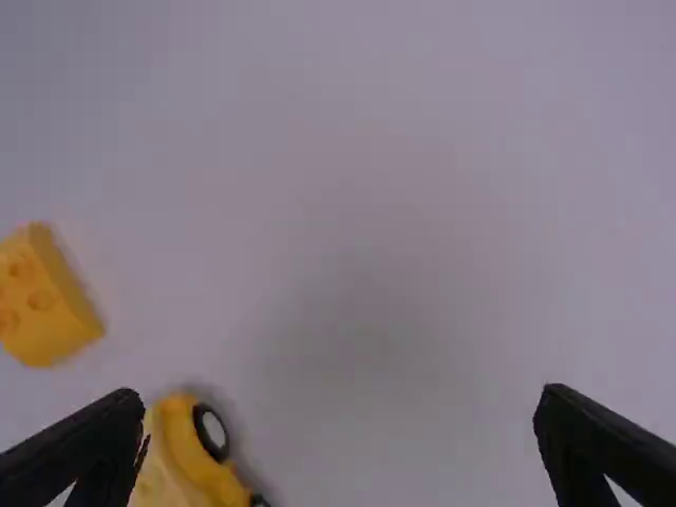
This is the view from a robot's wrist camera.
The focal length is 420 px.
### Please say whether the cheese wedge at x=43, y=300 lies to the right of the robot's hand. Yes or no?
no

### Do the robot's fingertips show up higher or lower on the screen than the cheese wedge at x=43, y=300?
lower

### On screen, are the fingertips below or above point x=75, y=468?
above

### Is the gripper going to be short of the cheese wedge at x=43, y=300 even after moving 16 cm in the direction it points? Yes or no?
no

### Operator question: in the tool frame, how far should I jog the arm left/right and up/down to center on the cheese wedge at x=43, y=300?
left 12.9 cm, down 2.1 cm

